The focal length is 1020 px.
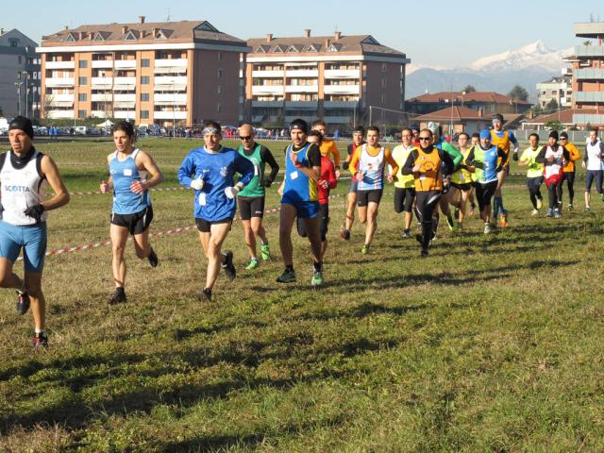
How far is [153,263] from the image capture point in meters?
12.6

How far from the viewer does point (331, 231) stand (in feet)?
63.8

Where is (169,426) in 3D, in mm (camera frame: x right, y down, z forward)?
(-853, 1284, 6574)

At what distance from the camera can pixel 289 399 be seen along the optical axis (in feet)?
23.4

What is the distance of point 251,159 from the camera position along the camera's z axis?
1372cm

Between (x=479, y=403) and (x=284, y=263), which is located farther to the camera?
(x=284, y=263)

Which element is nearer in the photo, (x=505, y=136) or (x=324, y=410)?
(x=324, y=410)

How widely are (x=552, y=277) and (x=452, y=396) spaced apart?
617 centimetres

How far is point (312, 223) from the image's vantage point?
12609 mm

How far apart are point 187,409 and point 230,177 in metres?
4.76

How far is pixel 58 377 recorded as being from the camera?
7840 millimetres

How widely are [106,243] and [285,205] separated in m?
5.42

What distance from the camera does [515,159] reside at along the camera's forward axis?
69.8 ft

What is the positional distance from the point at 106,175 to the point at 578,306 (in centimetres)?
2915

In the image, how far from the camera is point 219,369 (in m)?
8.05

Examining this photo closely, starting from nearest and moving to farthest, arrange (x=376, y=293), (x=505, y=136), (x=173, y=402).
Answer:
(x=173, y=402) < (x=376, y=293) < (x=505, y=136)

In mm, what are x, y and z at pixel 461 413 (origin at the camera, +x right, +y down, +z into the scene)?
(1045, 1223, 6676)

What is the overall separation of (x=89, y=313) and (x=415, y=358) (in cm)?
374

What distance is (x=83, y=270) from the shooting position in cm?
1375

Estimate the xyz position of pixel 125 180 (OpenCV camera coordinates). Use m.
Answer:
(-1.90, -0.49, 11.05)

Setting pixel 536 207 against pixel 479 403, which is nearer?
pixel 479 403

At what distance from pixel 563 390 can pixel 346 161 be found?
31.1 ft

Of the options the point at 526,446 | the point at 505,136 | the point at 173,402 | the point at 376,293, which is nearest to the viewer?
the point at 526,446
